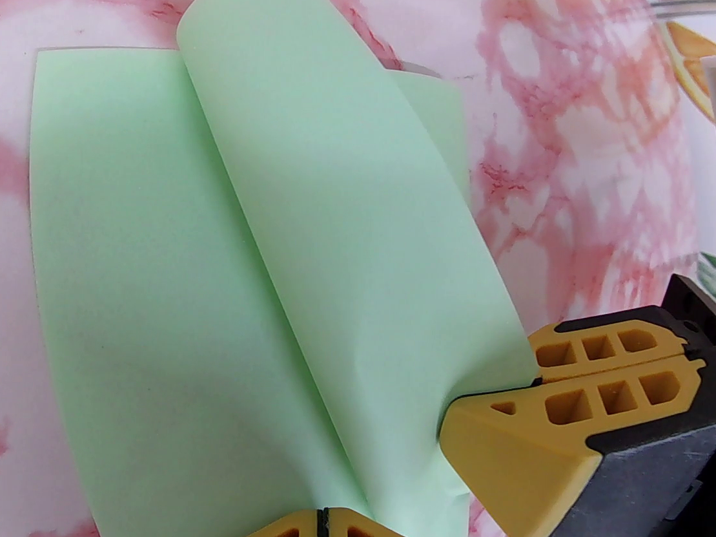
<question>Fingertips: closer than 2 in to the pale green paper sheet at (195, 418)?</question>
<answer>Yes.</answer>
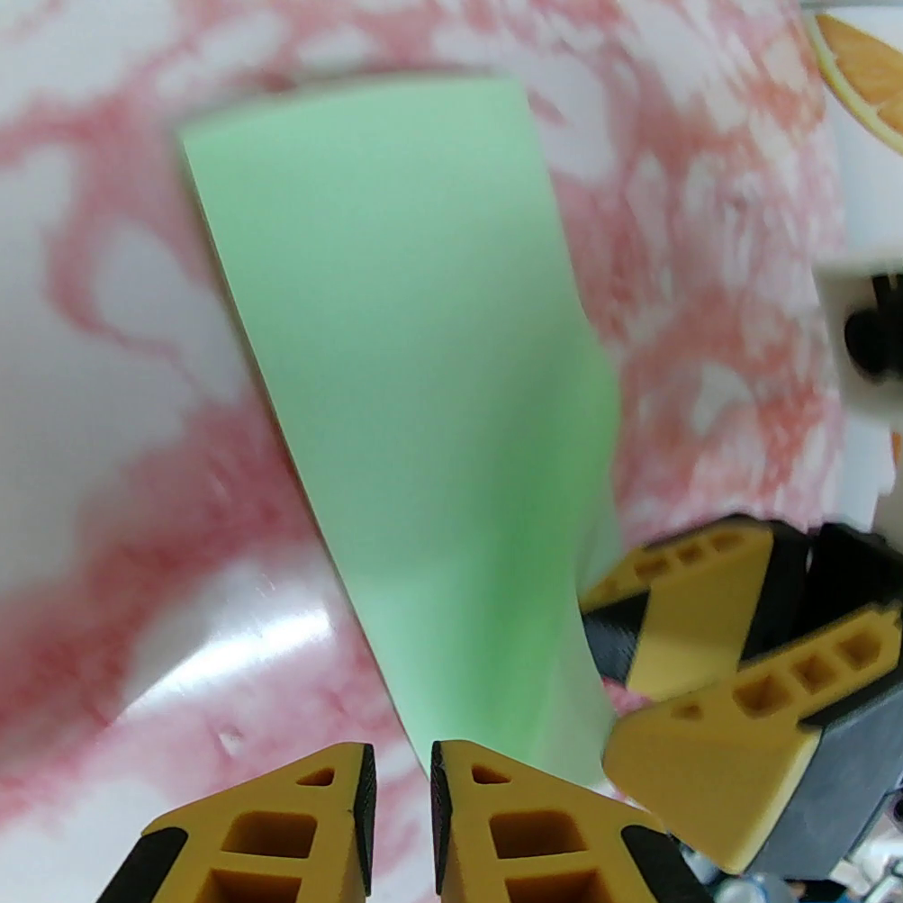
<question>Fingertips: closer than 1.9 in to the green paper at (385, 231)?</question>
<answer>No.</answer>
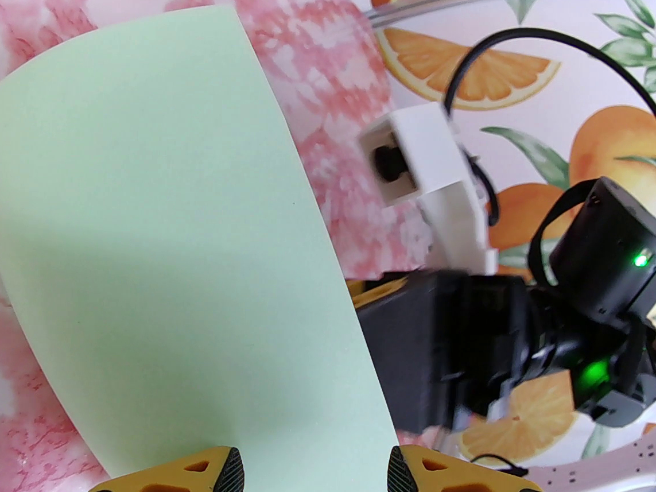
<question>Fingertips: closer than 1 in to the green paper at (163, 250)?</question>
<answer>No.</answer>
